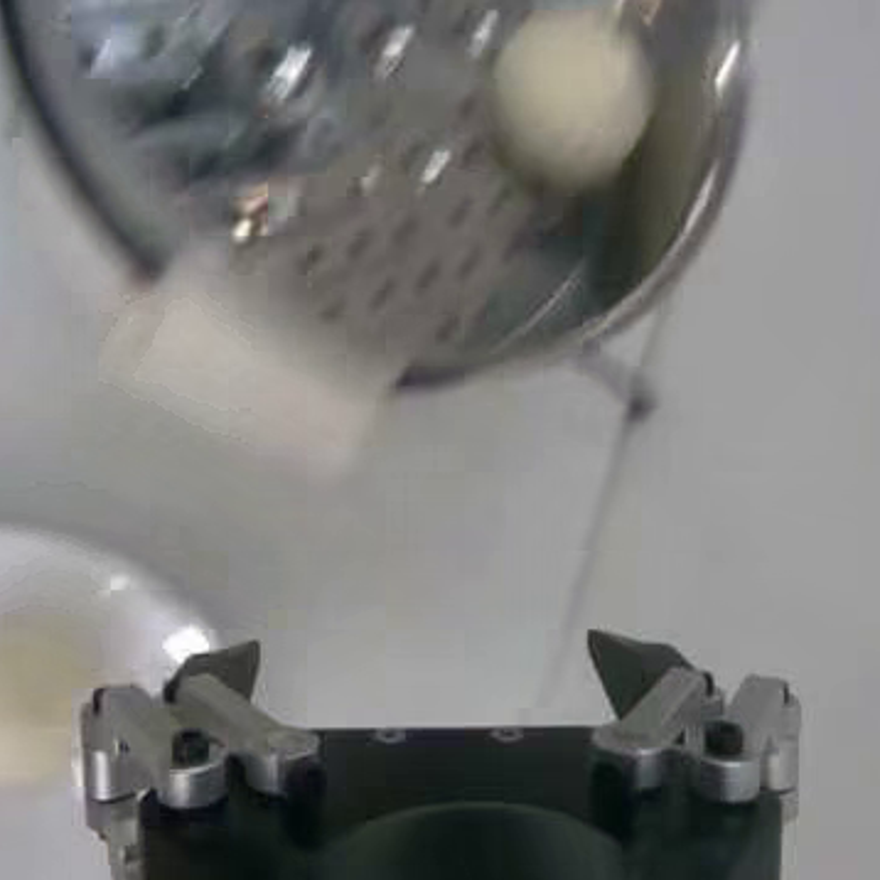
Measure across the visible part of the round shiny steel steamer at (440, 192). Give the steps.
Actual size ~ 25.7 cm
Edge pixels: (74, 192), (723, 192)
Size in the image = 723 - 74 = 649 px
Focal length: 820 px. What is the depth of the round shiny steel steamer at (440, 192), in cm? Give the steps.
Distance = focal length * actual size / size in the image = 820 * 25.7 / 649 = 32.5 cm
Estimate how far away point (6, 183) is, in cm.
40.4
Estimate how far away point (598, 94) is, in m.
0.353
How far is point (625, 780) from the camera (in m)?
0.150
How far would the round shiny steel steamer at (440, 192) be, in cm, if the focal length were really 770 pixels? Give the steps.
Distance = focal length * actual size / size in the image = 770 * 25.7 / 649 = 30.5 cm
